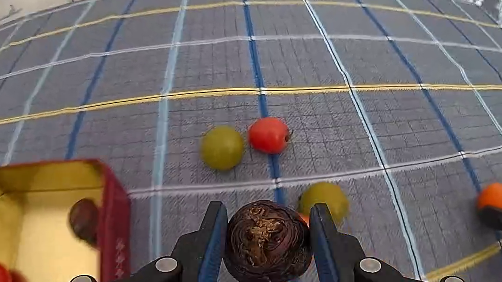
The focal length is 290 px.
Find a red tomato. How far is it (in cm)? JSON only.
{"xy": [269, 133], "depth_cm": 24.1}
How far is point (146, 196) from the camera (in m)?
0.23
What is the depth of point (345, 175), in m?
0.25
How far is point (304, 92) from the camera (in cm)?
31.0
